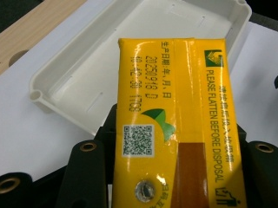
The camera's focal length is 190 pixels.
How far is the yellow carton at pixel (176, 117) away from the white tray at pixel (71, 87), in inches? I get 9 in.
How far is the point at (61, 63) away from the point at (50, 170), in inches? I get 6 in.
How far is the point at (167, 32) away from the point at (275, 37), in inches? I get 8 in.
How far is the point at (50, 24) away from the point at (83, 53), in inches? I get 5 in.
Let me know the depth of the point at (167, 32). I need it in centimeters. I'd estimate 33 cm.
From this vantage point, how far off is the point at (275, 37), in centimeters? Approximately 32 cm.
